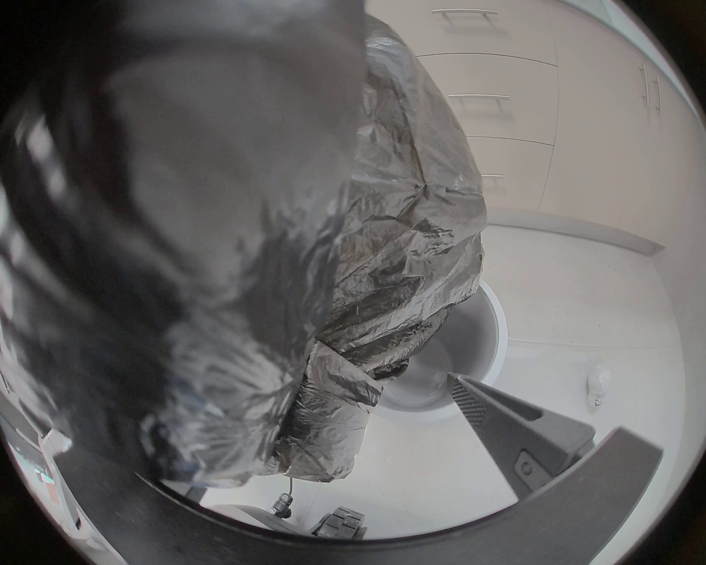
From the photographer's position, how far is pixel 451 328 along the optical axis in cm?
34.4

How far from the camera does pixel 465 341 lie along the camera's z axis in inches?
11.83

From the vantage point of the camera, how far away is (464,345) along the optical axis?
30.9 cm

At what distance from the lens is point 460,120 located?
1.179ft

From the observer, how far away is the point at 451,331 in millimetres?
350
